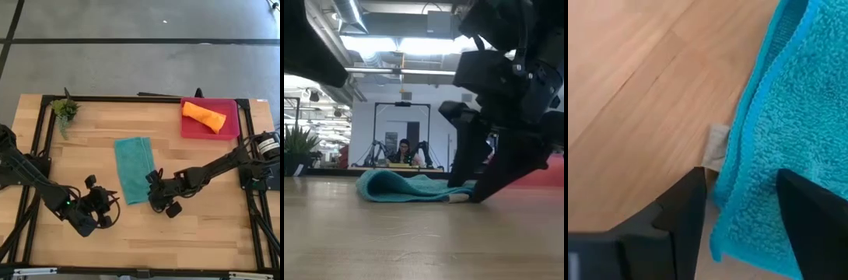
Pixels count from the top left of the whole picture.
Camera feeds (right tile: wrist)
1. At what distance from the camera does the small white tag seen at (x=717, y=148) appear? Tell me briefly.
4.1 inches or so.
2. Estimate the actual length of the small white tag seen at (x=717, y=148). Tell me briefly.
around 0.7 inches
